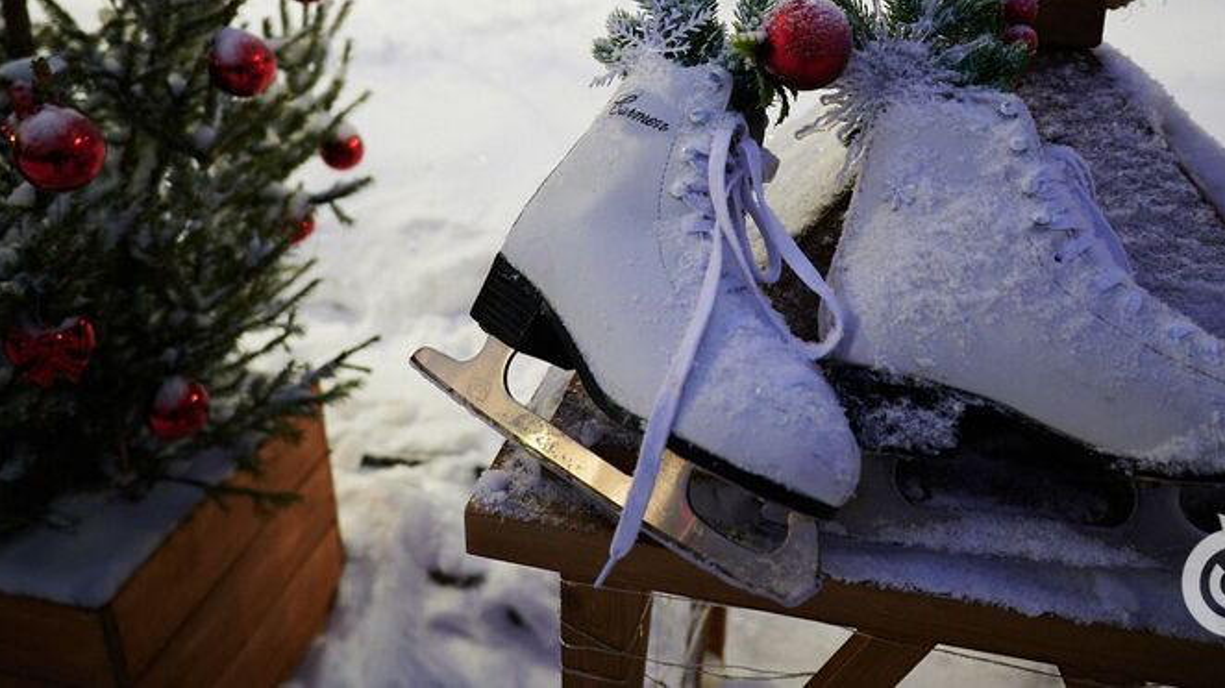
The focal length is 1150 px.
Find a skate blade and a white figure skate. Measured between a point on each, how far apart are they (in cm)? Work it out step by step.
Skate blade: at (611, 485), depth ≈ 56.6 cm
White figure skate: at (668, 326), depth ≈ 54.7 cm
Gap in the image plane ≈ 8.4 cm
Depth gap = 56.6 - 54.7 = 1.9 cm
Straight-line distance = sqrt(gap in the image plane^2 + depth gap^2) = sqrt(8.4^2 + 1.9^2) = 8.6 cm
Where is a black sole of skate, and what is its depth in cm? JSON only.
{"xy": [1070, 472], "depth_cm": 60.4}
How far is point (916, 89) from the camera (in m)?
0.61
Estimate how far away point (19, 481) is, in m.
0.82
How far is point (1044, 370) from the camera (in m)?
0.53
